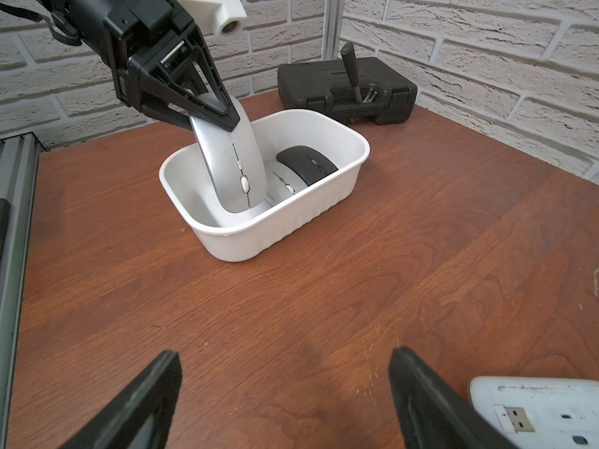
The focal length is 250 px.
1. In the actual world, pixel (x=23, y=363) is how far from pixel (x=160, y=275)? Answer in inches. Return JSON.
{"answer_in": 4.8}
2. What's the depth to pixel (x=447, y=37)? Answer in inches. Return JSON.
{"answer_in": 19.5}
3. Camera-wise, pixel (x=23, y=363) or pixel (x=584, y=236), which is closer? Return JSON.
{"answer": "pixel (x=23, y=363)"}
